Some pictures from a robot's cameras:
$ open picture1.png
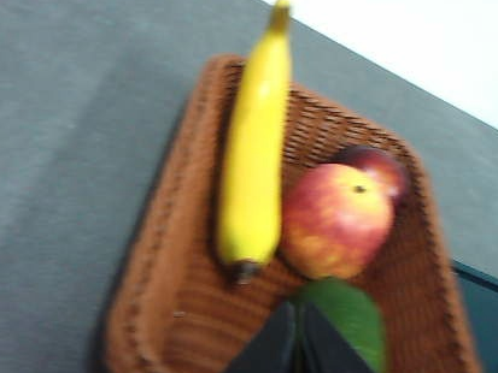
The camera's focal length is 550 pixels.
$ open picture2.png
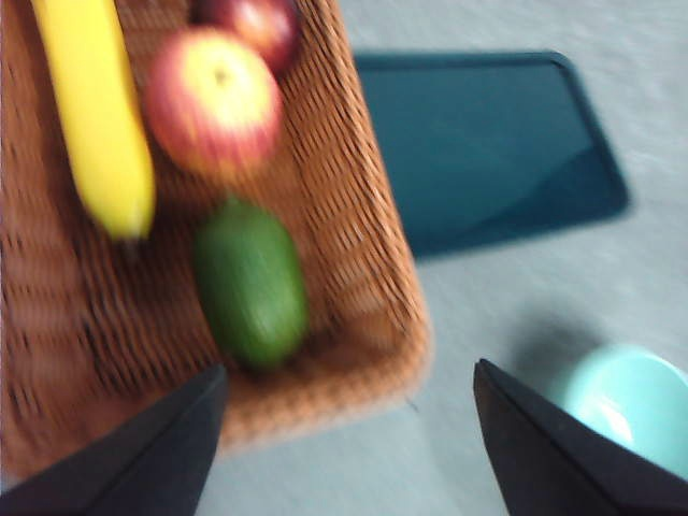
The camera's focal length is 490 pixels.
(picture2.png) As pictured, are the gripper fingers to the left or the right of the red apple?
Right.
